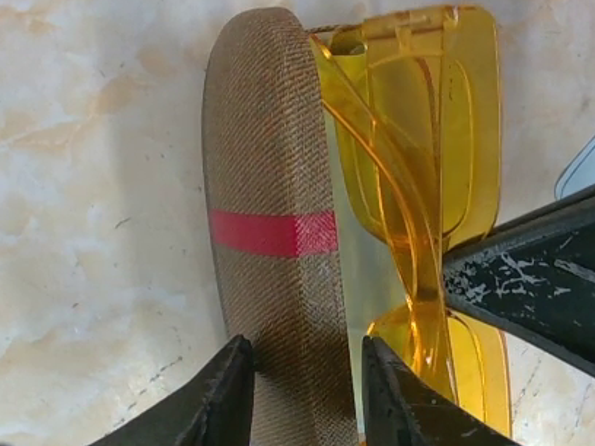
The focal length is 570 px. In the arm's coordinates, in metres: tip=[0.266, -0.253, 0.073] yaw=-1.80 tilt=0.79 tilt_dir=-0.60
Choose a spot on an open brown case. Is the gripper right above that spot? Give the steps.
Open brown case: at (269, 147)
Going straight down, the gripper lands at: (308, 352)
Error right in the picture ≈ -0.013 m
Error up in the picture ≈ 0.051 m
Picture right, in the arm's axes = (cos(yaw), sin(yaw)) = (cos(-1.80), sin(-1.80)) = (-0.227, -0.974)
Picture up, in the arm's axes = (-sin(yaw), cos(yaw)) = (0.974, -0.227)
Move = error right · picture right + error up · picture up = -0.013 · (-0.227, -0.974) + 0.051 · (0.974, -0.227) = (0.053, 0.001) m
Target = tip + move = (0.266, -0.253) + (0.053, 0.001) = (0.319, -0.252) m
Distance to move = √(0.053² + 0.001²) = 0.053 m
Lined up (within 0.02 m)? 0.053 ≥ 0.02, so no
